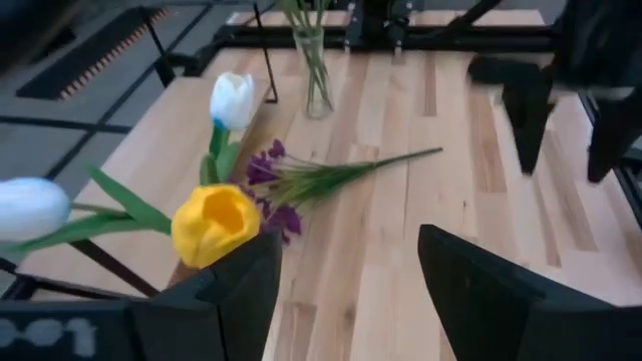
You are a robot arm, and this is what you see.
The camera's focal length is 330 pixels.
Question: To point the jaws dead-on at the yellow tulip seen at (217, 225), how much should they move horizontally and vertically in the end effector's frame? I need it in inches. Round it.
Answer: Left: 2 inches and up: 0 inches

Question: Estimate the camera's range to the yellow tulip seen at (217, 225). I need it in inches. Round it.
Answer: 5 inches

